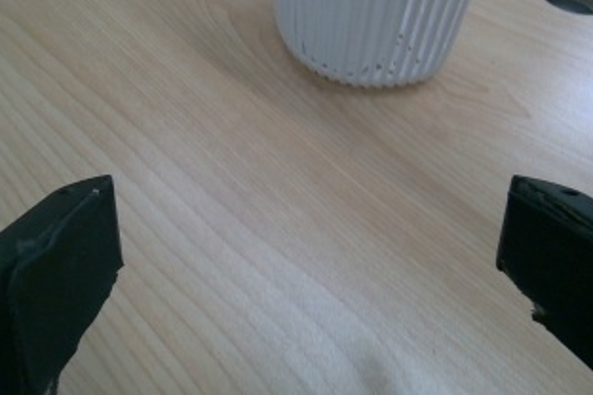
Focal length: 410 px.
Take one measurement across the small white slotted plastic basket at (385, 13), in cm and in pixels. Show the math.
Actual size ≈ 9.5 cm
Endpoints: (276, 13), (462, 13)
Size in the image = 462 − 276 = 186 px
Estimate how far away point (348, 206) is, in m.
0.189
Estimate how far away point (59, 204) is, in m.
0.076
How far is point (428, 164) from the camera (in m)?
0.203
